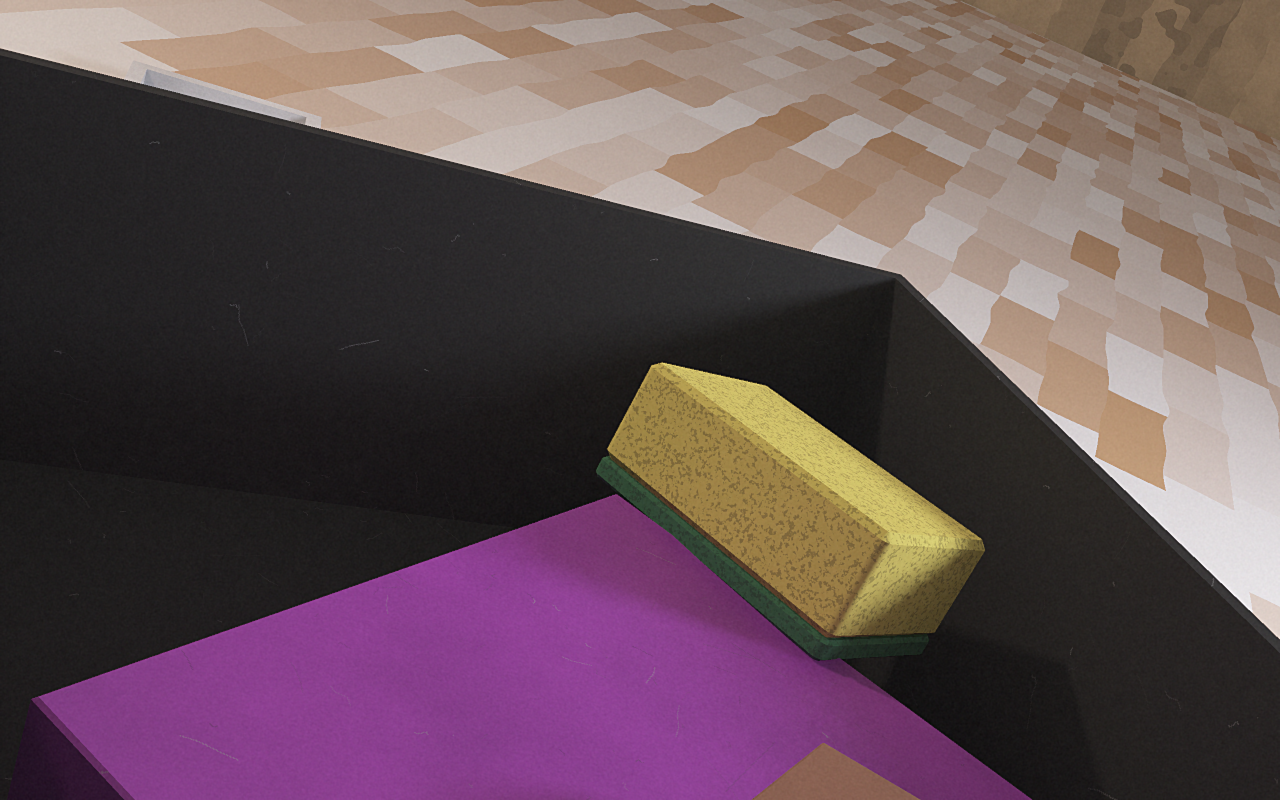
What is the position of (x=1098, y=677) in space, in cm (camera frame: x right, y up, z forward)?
(11.7, -7.1, 36.1)

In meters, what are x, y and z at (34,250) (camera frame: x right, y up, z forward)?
(-0.161, 0.040, 0.375)

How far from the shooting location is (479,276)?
1.377 feet

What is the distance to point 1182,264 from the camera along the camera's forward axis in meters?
1.327

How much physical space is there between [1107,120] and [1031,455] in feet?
6.065

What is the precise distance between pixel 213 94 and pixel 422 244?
0.354 metres

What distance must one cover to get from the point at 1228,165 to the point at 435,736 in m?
2.160

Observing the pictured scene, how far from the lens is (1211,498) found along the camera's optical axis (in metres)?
0.770

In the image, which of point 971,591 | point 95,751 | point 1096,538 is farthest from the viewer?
point 971,591

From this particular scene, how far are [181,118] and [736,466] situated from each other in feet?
0.560

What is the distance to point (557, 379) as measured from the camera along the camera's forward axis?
1.467 feet

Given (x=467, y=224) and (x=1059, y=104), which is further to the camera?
(x=1059, y=104)

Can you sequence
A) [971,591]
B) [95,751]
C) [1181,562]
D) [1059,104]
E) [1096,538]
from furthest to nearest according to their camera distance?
1. [1059,104]
2. [971,591]
3. [1096,538]
4. [1181,562]
5. [95,751]

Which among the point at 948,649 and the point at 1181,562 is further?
the point at 948,649

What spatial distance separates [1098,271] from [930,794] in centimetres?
93.8

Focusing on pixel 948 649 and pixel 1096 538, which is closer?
pixel 1096 538

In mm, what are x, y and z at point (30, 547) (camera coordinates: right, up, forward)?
(-162, -39, 374)

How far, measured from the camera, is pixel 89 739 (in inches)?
9.11

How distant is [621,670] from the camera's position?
0.993 feet

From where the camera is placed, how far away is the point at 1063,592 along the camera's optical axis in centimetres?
37.7

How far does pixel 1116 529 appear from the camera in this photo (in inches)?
14.34

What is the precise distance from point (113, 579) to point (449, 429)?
11.2 cm

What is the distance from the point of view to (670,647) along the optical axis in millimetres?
317
